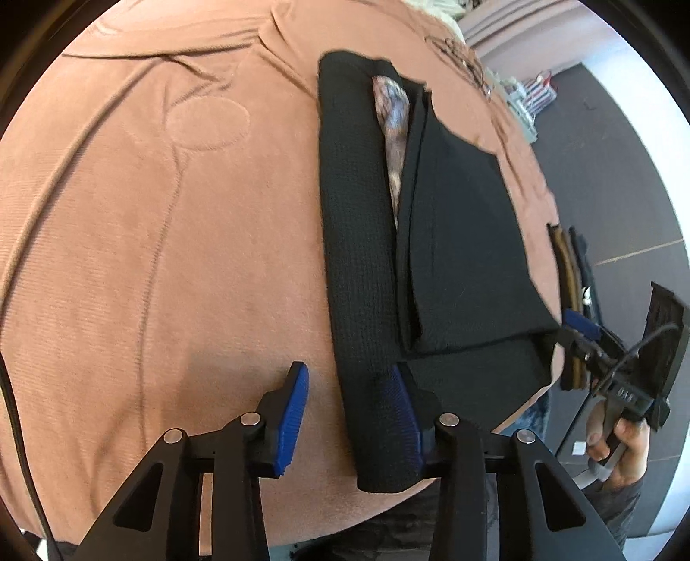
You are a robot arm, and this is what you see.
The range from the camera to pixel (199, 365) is 0.100 m.
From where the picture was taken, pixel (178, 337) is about 0.097 m away.
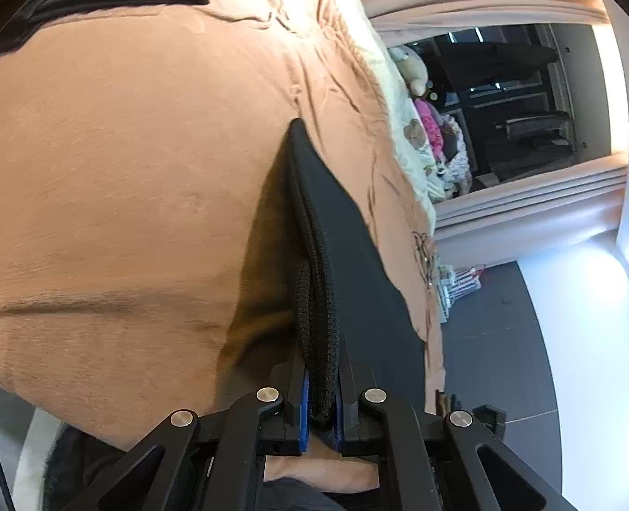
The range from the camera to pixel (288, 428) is 0.067 m.
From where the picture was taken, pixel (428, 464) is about 0.046 m away.
